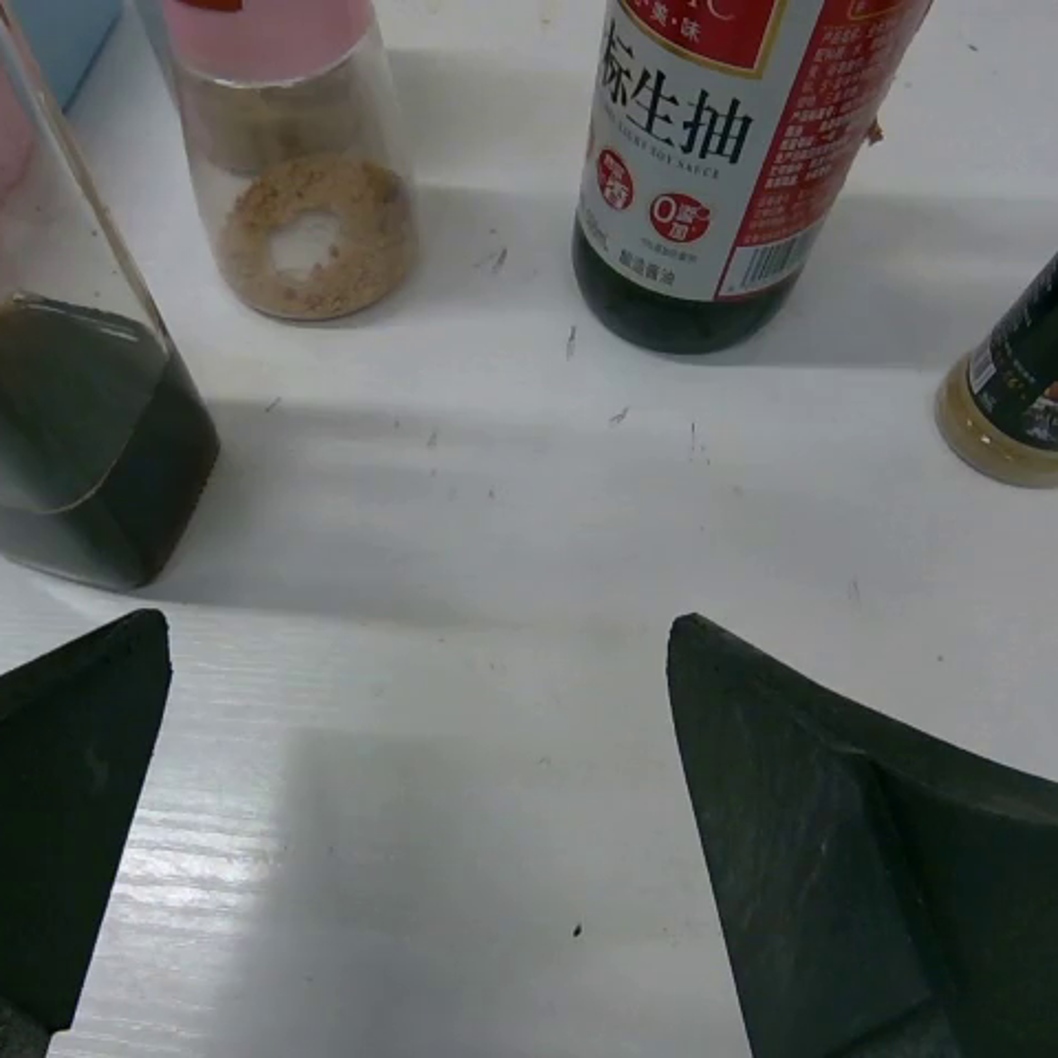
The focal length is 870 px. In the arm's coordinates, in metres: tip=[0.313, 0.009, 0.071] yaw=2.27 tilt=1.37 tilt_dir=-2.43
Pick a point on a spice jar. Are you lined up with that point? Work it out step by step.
Spice jar: pixel (298, 159)
Going straight down, the gripper lands at: (433, 724)
Offset right in the image ~ -0.032 m
Offset up in the image ~ 0.122 m
Image right, in the arm's axes = (cos(yaw), sin(yaw)) = (cos(2.27), sin(2.27)) = (-0.644, 0.765)
Image up, in the arm's axes = (-sin(yaw), cos(yaw)) = (-0.765, -0.644)
Move = offset right * image right + offset up * image up = -0.032 * (-0.644, 0.765) + 0.122 * (-0.765, -0.644) = (-0.073, -0.103) m
Goal = tip + move = (0.313, 0.009) + (-0.073, -0.103) = (0.240, -0.094) m
Length of the move = sqrt((-0.073)**2 + (-0.103)**2) = 0.126 m
Lined up (within 0.02 m)? 0.126 >= 0.02, so no
